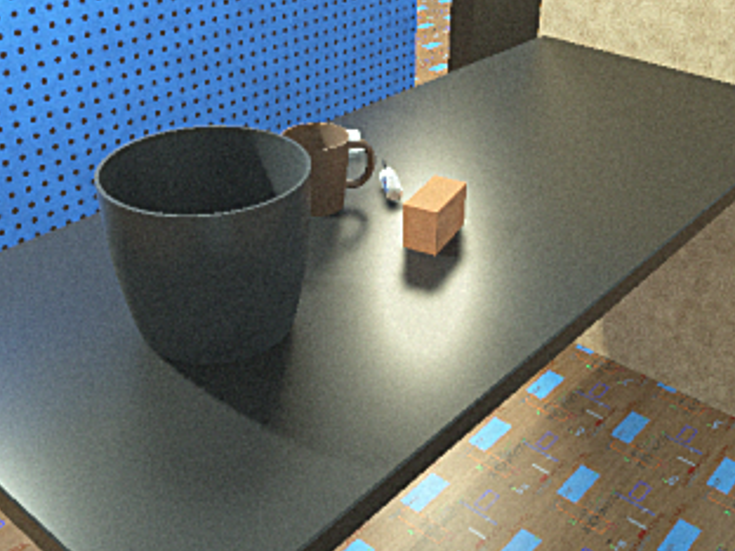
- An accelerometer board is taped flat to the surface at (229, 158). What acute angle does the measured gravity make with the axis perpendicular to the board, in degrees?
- Around 88 degrees
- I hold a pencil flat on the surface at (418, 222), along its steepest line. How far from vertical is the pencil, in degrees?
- Around 1 degree
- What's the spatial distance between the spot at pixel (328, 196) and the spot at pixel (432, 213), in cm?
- Around 13.8 cm
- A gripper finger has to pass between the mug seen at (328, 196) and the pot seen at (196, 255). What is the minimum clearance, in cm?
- Around 11.3 cm
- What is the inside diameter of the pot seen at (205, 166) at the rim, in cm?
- Around 17.1 cm
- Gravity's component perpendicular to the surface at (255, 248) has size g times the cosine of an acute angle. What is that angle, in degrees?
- Around 87 degrees
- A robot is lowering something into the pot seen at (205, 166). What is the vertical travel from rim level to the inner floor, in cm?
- Around 15.1 cm
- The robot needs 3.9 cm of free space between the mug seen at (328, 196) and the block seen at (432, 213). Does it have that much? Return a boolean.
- True
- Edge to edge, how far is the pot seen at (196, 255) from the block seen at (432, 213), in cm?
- Around 13.3 cm
